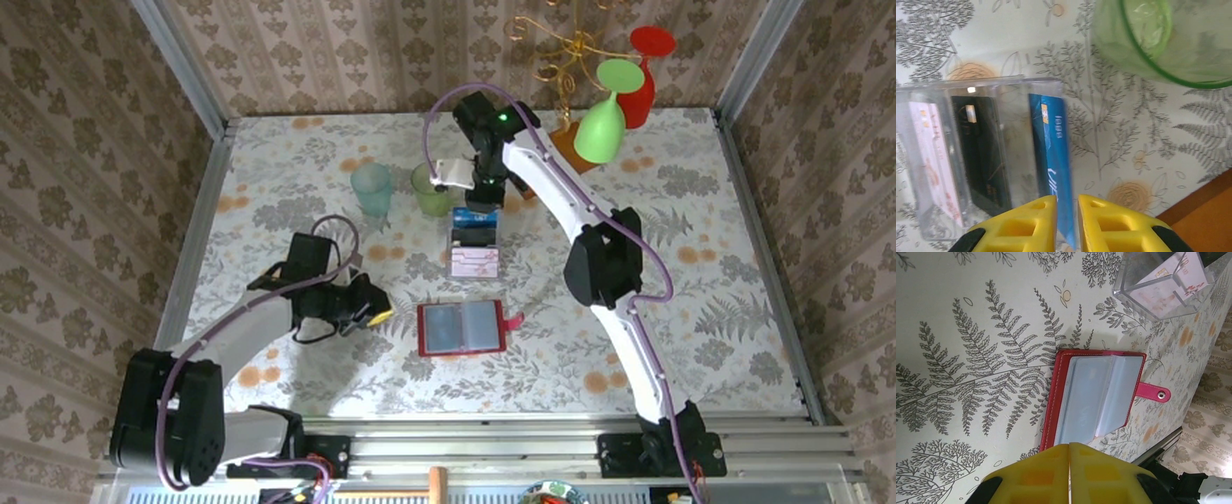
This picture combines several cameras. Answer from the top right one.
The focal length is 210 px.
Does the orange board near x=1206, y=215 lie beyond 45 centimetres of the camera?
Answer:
no
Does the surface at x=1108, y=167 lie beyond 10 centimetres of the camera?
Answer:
yes
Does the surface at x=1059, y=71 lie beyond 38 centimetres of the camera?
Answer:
no
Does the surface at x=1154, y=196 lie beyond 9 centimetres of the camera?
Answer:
yes
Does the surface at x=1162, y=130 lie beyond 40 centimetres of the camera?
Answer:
no
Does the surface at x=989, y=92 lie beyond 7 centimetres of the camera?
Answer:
yes
